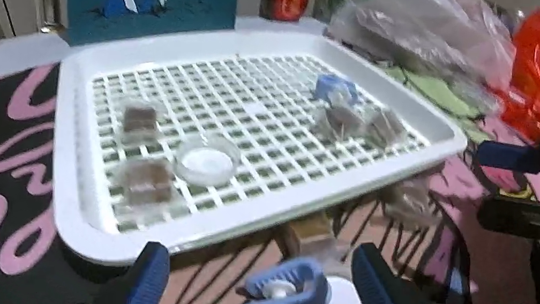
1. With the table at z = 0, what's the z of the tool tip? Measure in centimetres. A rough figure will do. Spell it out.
five centimetres
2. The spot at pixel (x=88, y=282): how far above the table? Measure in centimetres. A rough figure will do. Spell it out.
zero centimetres
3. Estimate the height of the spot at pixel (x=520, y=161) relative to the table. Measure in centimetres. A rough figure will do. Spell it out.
seven centimetres
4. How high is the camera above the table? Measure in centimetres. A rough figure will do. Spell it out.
fifteen centimetres
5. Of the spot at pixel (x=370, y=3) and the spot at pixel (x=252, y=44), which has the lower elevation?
the spot at pixel (x=252, y=44)
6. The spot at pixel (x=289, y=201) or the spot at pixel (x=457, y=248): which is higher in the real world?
the spot at pixel (x=289, y=201)
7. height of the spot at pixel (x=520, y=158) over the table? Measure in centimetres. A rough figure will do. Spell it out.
seven centimetres
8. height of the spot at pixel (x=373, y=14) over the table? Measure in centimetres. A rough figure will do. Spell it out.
six centimetres
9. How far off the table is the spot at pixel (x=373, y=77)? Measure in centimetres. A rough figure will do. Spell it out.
three centimetres
